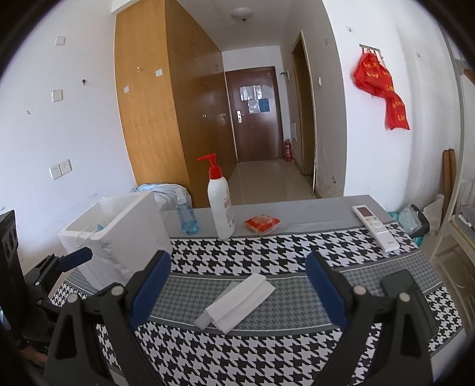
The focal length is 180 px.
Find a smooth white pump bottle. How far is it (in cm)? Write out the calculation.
Pixel: (219, 205)
Endpoints: (208, 199), (229, 194)
Apparent span = sqrt((229 - 208)^2 + (199 - 194)^2) = 22 px
Real span: about 5.0 cm
Distance = focal length * real span / apparent span = 180 * 5.0 / 22 = 40.9 cm
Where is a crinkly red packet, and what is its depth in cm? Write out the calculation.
Pixel: (261, 224)
Endpoints: (246, 227), (279, 220)
Apparent span = sqrt((279 - 246)^2 + (227 - 220)^2) = 34 px
Real span: about 8.3 cm
Distance = focal length * real span / apparent span = 180 * 8.3 / 34 = 43.9 cm
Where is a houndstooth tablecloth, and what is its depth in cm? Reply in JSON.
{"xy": [267, 350], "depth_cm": 18.7}
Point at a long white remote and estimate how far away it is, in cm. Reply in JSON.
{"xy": [375, 226], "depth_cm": 34.0}
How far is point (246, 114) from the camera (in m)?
3.457
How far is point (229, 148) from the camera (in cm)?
320.5
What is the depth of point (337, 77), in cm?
95.4
